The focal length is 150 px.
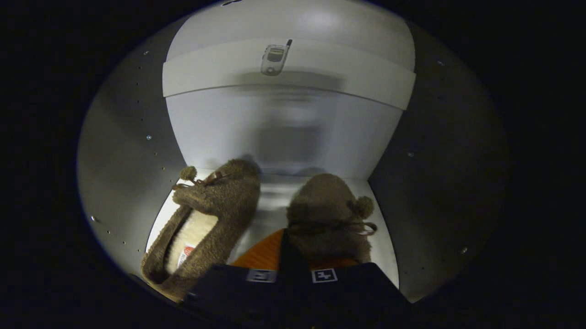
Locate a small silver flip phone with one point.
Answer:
(276, 56)

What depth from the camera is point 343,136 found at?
0.185 m

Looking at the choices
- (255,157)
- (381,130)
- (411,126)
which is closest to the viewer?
(411,126)

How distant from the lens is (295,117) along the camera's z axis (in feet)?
0.540

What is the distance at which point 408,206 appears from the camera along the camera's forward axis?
0.145 metres

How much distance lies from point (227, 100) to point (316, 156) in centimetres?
14.8

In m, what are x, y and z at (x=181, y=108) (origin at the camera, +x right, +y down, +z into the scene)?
(-0.155, -0.095, 0.140)

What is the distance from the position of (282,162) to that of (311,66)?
158 millimetres

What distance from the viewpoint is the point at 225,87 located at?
12.9 cm

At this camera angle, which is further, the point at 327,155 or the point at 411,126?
the point at 327,155

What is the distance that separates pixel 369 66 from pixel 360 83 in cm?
2.8

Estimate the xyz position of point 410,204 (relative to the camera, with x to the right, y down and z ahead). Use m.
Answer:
(0.140, 0.049, 0.143)

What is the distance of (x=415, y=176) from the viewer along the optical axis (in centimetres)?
13.7

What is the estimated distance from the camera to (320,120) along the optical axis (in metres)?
0.168

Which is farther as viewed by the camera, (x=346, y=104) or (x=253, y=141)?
(x=253, y=141)

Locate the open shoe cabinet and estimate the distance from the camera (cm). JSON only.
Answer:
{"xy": [284, 137], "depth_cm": 18.9}

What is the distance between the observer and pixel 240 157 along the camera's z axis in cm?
21.4

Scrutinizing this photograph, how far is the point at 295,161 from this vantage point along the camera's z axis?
22.4cm

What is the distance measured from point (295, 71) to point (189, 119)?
15.4cm
